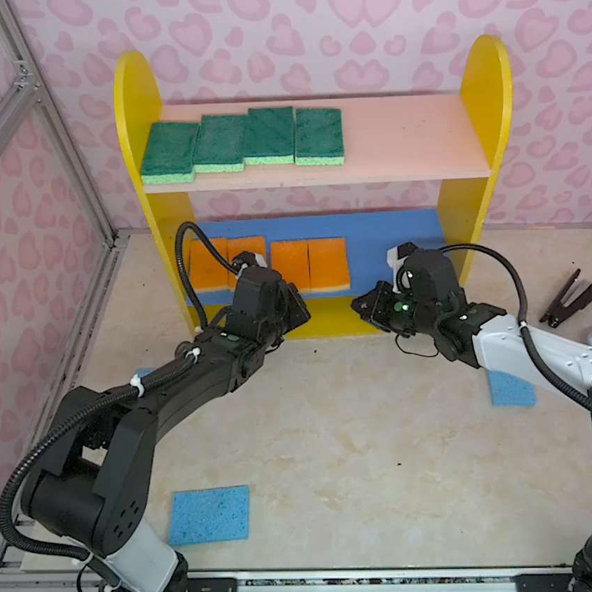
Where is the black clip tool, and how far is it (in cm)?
(559, 311), 105.0 cm
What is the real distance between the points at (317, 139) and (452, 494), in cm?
60.1
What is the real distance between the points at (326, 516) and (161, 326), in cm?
49.6
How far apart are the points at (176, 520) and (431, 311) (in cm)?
51.0
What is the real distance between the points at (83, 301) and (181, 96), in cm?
50.7
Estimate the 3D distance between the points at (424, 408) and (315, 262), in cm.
33.0
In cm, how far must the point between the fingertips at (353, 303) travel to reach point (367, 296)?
4.2
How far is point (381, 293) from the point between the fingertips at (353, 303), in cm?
11.1
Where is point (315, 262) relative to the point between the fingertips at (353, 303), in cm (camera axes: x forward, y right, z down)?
5.7, -6.7, -7.2
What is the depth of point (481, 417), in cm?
93.5
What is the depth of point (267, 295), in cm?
72.1
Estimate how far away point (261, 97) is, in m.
1.00
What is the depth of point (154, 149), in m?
0.74
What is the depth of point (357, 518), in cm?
82.6
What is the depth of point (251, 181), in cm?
73.0
